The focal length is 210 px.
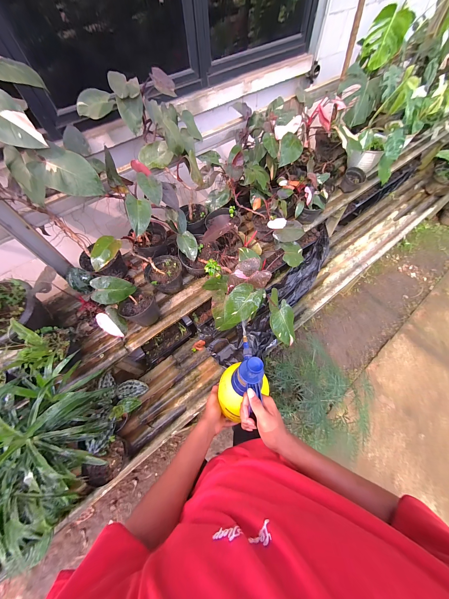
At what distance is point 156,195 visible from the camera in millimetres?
847

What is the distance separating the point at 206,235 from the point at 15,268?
1268mm

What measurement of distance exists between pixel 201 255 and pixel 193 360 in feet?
1.949

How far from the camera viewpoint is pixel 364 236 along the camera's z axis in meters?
1.610

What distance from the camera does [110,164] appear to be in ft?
2.600

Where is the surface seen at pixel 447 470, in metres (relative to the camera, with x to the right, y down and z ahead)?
(1.256, 0.964, 1.159)

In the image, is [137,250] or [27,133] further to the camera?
[137,250]

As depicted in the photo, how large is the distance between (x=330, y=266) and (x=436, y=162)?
5.077 ft

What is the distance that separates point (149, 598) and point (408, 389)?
1774 mm

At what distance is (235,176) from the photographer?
40.33 inches

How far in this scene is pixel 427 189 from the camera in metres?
1.925

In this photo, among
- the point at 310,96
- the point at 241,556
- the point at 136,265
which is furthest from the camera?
the point at 310,96

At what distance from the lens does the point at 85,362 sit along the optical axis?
2.907 feet

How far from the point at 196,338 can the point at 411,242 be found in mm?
2397

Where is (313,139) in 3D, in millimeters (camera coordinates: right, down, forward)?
(647, -1165, 1503)

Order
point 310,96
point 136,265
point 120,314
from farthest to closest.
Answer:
point 310,96 > point 136,265 > point 120,314

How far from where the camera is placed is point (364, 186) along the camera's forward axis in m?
1.394

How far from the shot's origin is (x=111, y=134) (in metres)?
1.070

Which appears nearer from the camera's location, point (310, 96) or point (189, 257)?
point (189, 257)

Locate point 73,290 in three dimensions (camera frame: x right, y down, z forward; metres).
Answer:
(-0.763, -0.045, 1.043)

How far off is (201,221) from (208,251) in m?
0.199

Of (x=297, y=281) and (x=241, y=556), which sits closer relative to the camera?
(x=241, y=556)

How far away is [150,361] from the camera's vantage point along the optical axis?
44.76 inches
